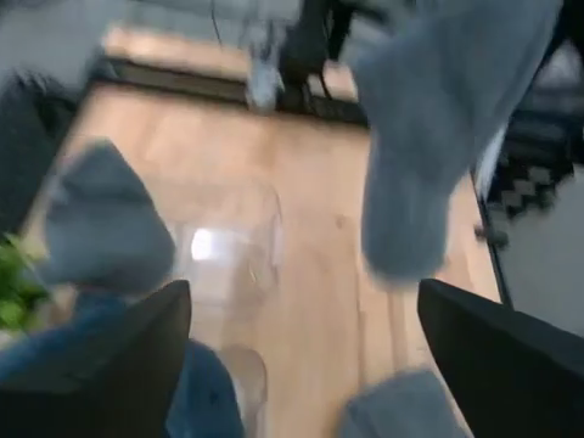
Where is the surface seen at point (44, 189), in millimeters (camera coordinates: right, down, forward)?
(-374, -45, 567)

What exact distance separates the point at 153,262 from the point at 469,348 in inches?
15.68

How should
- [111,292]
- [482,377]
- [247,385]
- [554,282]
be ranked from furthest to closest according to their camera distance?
[554,282] → [247,385] → [111,292] → [482,377]

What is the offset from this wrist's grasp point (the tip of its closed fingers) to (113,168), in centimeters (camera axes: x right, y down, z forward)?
(-19.8, -7.6, 30.9)

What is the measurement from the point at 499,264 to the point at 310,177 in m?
0.342

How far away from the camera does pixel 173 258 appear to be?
0.521 m

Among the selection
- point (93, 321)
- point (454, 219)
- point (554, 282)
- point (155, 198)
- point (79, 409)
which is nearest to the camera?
point (79, 409)

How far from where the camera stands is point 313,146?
735mm

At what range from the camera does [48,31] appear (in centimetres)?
205.5

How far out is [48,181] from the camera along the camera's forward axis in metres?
0.574

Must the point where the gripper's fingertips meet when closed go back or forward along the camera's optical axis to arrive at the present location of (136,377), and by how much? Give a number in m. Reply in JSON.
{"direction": "back", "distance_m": 0.039}

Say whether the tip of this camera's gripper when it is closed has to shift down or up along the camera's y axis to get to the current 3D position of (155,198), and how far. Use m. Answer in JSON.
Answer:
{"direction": "up", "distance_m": 0.052}

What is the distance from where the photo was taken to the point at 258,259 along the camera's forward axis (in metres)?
0.585

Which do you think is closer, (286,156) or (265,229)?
(265,229)

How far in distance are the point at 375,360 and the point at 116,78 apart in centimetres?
65.3

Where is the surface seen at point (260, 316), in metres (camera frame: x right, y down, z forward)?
(-0.043, 0.134, 0.537)

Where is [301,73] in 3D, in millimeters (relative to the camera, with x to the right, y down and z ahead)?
(15, -259, 707)

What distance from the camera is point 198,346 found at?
1.089 ft

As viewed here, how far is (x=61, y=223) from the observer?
0.350 m

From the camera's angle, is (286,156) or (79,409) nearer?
(79,409)

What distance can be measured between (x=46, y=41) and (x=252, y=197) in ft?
6.756

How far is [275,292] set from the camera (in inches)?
22.08

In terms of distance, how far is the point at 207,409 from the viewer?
329mm

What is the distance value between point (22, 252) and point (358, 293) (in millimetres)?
431

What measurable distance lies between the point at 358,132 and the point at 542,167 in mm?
387

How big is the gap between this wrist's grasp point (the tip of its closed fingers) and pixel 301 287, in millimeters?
471

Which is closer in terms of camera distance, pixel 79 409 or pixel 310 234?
pixel 79 409
